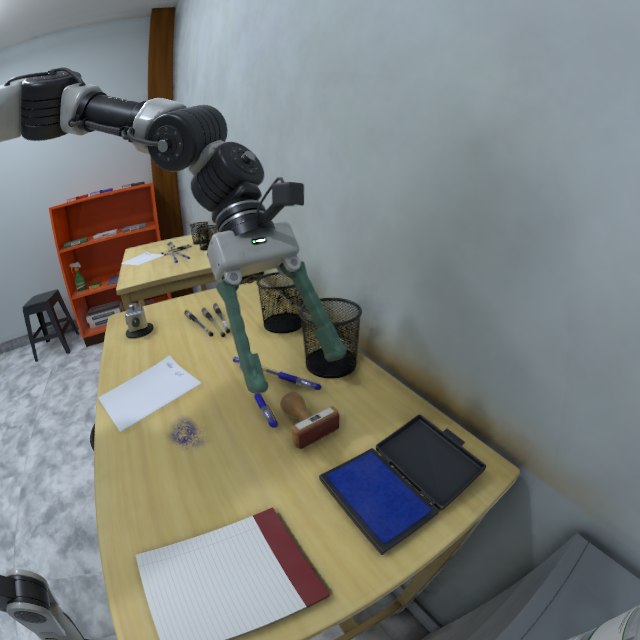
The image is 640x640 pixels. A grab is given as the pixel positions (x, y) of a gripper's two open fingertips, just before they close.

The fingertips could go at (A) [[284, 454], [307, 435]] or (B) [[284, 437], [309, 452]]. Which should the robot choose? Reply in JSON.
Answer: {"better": "B", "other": "finger_hits_object"}

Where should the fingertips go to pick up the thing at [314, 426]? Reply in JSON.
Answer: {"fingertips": [[286, 446], [345, 423]]}

